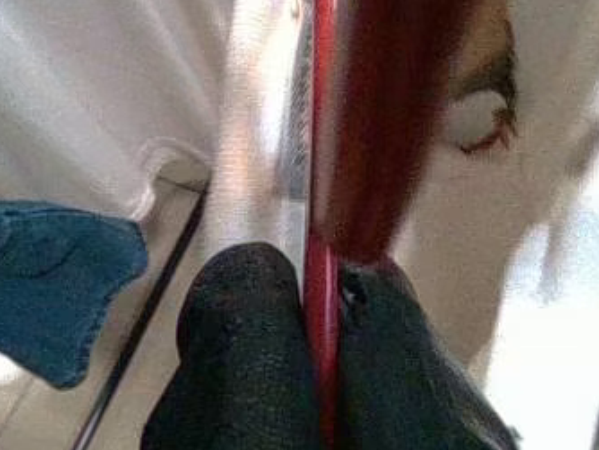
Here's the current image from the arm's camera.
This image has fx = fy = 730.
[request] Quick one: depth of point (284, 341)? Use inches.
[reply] 2.8 inches
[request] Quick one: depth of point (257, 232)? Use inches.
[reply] 4.6 inches
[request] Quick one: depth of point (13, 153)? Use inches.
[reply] 23.5 inches
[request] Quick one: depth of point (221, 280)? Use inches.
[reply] 3.2 inches
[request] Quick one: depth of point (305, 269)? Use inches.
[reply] 3.1 inches
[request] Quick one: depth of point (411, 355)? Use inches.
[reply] 2.7 inches
